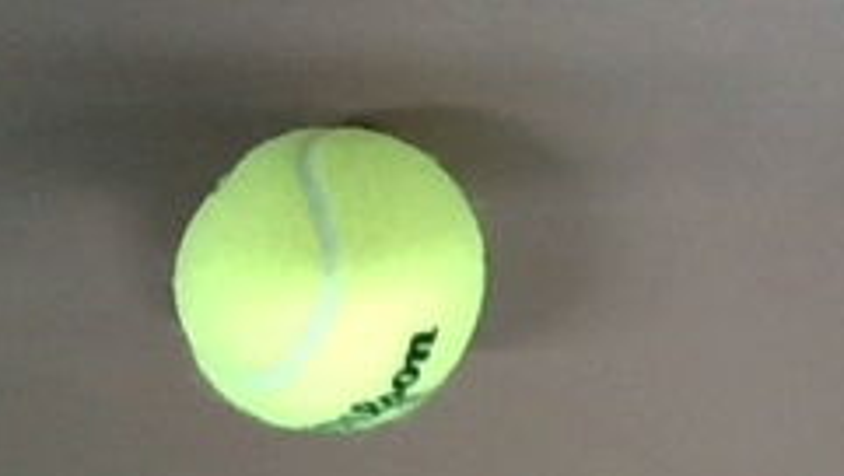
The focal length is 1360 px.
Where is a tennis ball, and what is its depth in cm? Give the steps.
Position in the image: (334, 253)
Edges: (176, 278), (485, 278)
Size in the image = 485 - 176 = 309 px
Physical size ≈ 6.5 cm
Depth = focal length · physical size / size in the image = 1360 · 6.5 / 309 = 28.6 cm
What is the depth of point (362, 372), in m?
0.280
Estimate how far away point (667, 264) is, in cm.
34.4
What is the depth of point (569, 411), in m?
0.360
